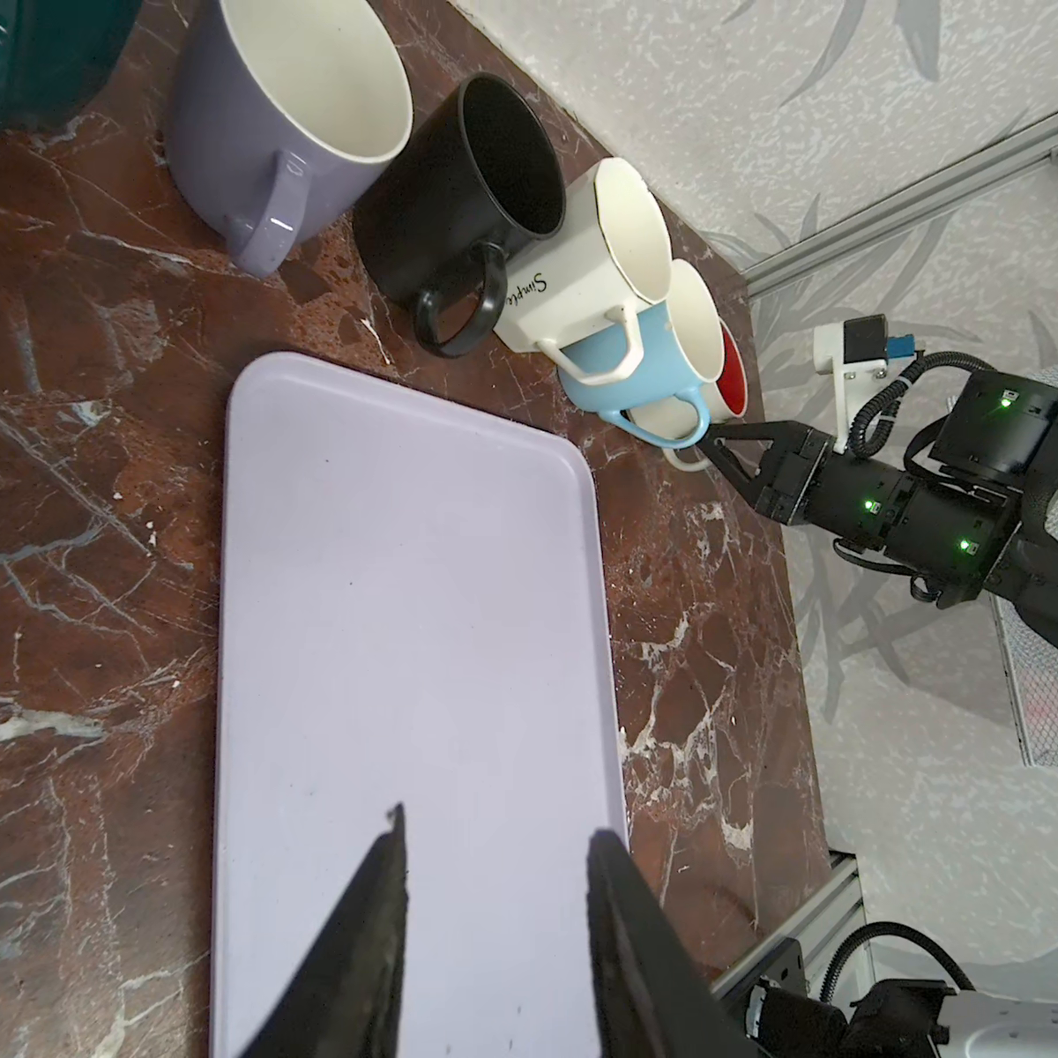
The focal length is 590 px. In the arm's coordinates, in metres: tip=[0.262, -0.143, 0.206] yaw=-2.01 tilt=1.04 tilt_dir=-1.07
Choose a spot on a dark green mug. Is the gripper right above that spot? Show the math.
Dark green mug: at (34, 38)
Spot straight below the gripper: (139, 786)
Offset right in the image ≈ -0.083 m
Offset up in the image ≈ 0.214 m
Image right, in the arm's axes = (cos(yaw), sin(yaw)) = (cos(-2.01), sin(-2.01)) = (-0.425, -0.905)
Image up, in the arm's axes = (-sin(yaw), cos(yaw)) = (0.905, -0.425)
Move = offset right · image right + offset up · image up = -0.083 · (-0.425, -0.905) + 0.214 · (0.905, -0.425) = (0.229, -0.016) m
New position = tip + move = (0.262, -0.143) + (0.229, -0.016) = (0.491, -0.159) m
Length of the move = √(0.229² + (-0.016)²) = 0.230 m
Lined up (within 0.02 m)? 0.230 ≥ 0.02, so no
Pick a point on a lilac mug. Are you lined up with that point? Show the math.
Lilac mug: at (246, 141)
Spot straight below the gripper: (139, 786)
Offset right in the image ≈ -0.017 m (measured parallel to the ground, though from here the point appears right of the landing spot)
Offset up in the image ≈ 0.227 m
Image right, in the arm's axes = (cos(yaw), sin(yaw)) = (cos(-2.01), sin(-2.01)) = (-0.425, -0.905)
Image up, in the arm's axes = (-sin(yaw), cos(yaw)) = (0.905, -0.425)
Move = offset right · image right + offset up · image up = -0.017 · (-0.425, -0.905) + 0.227 · (0.905, -0.425) = (0.213, -0.081) m
New position = tip + move = (0.262, -0.143) + (0.213, -0.081) = (0.475, -0.224) m
Length of the move = √(0.213² + (-0.081)²) = 0.228 m
Lined up (within 0.02 m)? 0.228 ≥ 0.02, so no
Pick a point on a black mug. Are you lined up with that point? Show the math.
Black mug: at (469, 196)
Spot straight below the gripper: (139, 786)
Offset right in the image ≈ 0.080 m
Offset up in the image ≈ 0.252 m
Image right, in the arm's axes = (cos(yaw), sin(yaw)) = (cos(-2.01), sin(-2.01)) = (-0.425, -0.905)
Image up, in the arm's axes = (-sin(yaw), cos(yaw)) = (0.905, -0.425)
Move = offset right · image right + offset up · image up = 0.080 · (-0.425, -0.905) + 0.252 · (0.905, -0.425) = (0.194, -0.179) m
New position = tip + move = (0.262, -0.143) + (0.194, -0.179) = (0.456, -0.322) m
Length of the move = √(0.194² + (-0.179)²) = 0.264 m
Lined up (within 0.02 m)? 0.264 ≥ 0.02, so no
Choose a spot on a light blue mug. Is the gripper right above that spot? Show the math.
Light blue mug: at (692, 314)
Spot straight below the gripper: (139, 786)
Offset right in the image ≈ 0.297 m
Offset up in the image ≈ 0.294 m
Image right, in the arm's axes = (cos(yaw), sin(yaw)) = (cos(-2.01), sin(-2.01)) = (-0.425, -0.905)
Image up, in the arm's axes = (-sin(yaw), cos(yaw)) = (0.905, -0.425)
Move = offset right · image right + offset up · image up = 0.297 · (-0.425, -0.905) + 0.294 · (0.905, -0.425) = (0.140, -0.394) m
New position = tip + move = (0.262, -0.143) + (0.140, -0.394) = (0.402, -0.537) m
Length of the move = √(0.140² + (-0.394)²) = 0.418 m
Lined up (within 0.02 m)? 0.418 ≥ 0.02, so no
